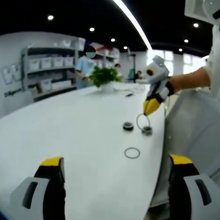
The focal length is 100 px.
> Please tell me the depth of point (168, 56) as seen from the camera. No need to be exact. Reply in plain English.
Maybe 393 centimeters.
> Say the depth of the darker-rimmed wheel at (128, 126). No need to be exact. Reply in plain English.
36 centimeters, roughly.
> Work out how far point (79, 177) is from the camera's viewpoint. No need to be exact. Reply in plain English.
About 18 centimeters from the camera.
